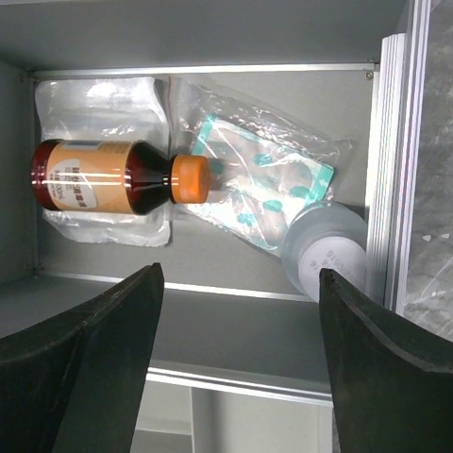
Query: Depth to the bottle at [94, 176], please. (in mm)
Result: ~228 millimetres
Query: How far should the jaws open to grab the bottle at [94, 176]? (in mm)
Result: ~41 millimetres
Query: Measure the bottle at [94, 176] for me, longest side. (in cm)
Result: ~10.2 centimetres
